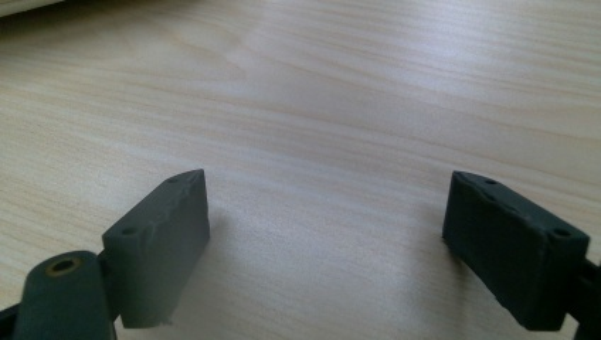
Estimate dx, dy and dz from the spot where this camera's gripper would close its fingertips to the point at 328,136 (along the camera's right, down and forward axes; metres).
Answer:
(0.003, -0.020, 0.012)

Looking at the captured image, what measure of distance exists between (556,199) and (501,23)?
3.98 inches

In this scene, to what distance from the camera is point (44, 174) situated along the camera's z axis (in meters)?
0.115

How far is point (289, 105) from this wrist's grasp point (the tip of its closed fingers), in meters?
0.042

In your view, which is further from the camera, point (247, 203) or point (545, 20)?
point (545, 20)

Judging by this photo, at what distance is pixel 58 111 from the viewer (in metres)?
0.129

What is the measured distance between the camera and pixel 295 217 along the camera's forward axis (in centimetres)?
10.8

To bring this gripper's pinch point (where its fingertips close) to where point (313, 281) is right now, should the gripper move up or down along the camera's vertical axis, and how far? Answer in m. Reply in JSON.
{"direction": "down", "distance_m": 0.029}

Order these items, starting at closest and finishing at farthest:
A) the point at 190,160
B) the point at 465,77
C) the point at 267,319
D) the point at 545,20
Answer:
the point at 267,319 < the point at 190,160 < the point at 465,77 < the point at 545,20

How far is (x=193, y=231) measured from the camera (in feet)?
0.260

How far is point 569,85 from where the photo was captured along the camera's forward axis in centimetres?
14.1

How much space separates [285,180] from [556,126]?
0.117 metres

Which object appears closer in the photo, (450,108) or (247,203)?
(247,203)

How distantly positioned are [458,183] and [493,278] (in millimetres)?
25

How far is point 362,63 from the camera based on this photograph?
145mm

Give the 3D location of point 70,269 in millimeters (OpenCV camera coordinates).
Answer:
(-39, 17, 52)

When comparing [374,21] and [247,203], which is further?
[374,21]

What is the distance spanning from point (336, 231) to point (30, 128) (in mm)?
130

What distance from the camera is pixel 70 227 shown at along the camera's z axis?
105 mm

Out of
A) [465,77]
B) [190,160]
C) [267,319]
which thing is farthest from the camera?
[465,77]

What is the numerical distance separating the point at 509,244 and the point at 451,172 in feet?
0.177

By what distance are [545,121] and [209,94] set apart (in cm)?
14.5

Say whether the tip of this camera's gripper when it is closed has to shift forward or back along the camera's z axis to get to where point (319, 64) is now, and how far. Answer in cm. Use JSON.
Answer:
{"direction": "forward", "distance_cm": 3.2}

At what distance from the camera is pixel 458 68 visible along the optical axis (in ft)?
0.475

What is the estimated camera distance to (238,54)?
0.482 ft

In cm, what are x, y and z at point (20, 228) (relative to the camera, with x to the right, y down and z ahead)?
(-9.6, 2.0, 10.5)

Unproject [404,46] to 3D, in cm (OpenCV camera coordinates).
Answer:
(5.2, -6.1, 15.2)
